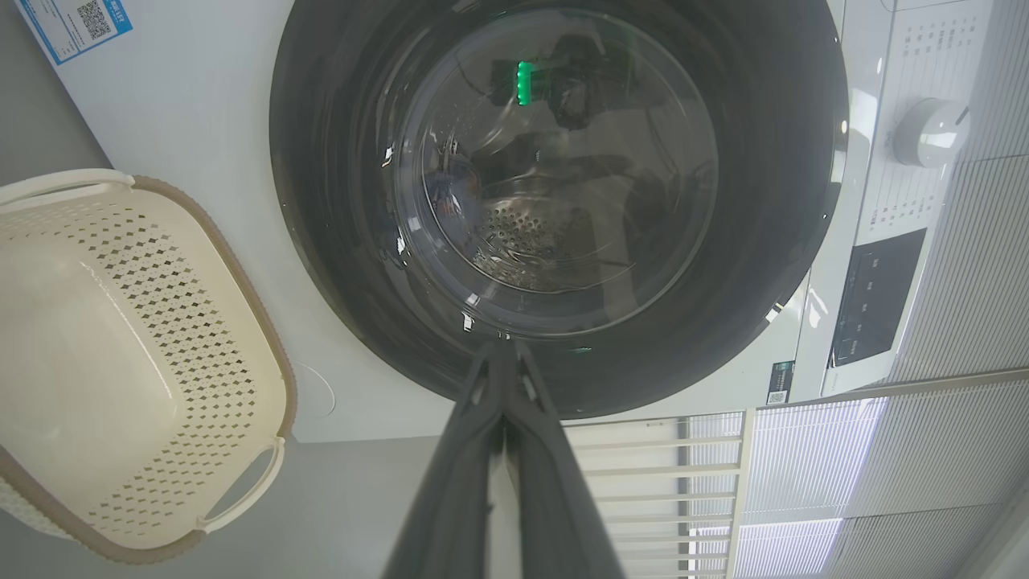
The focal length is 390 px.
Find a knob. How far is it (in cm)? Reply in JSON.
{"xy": [933, 133], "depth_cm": 29.4}
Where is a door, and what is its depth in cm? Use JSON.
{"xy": [764, 200], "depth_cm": 31.4}
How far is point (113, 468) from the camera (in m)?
0.353
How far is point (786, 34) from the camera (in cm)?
26.9
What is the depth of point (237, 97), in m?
0.344
